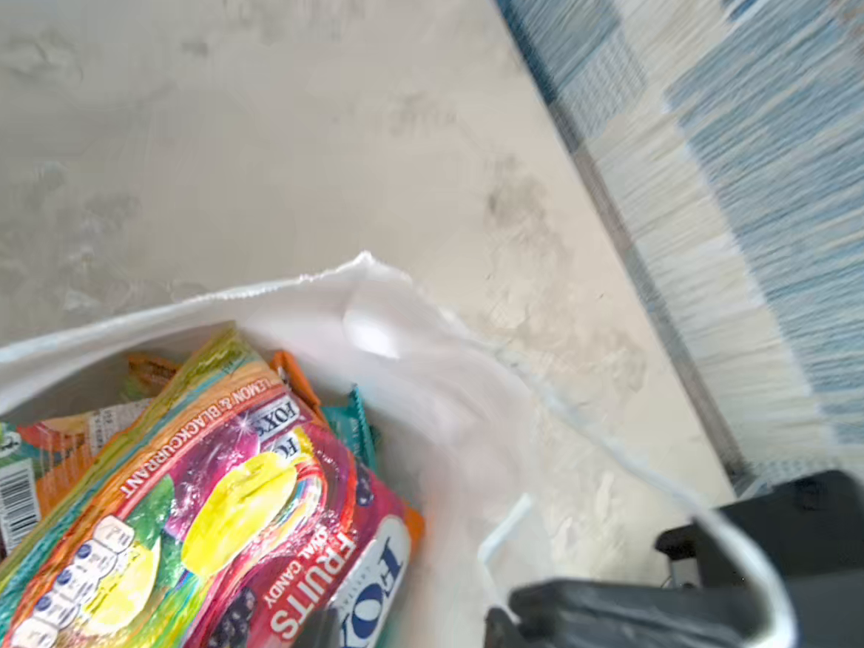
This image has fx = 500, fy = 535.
Operator: If I want a cropped picture showing the pink-yellow pouch @ (156, 540) without the orange pouch @ (385, 562), should I cut from the left or right side?
Robot: right
Operator: Which direction word would guide someone correctly about where the orange pouch @ (385, 562) is relative to the pink-yellow pouch @ (156, 540), right or left?
Robot: right
